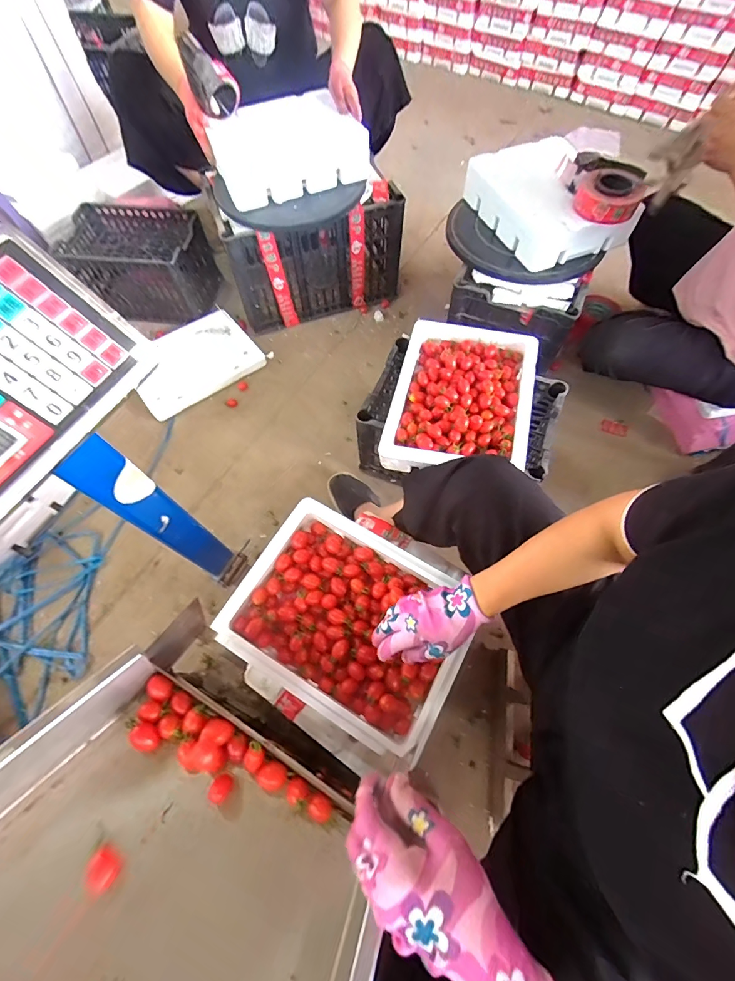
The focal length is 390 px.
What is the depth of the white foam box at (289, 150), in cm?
94.6
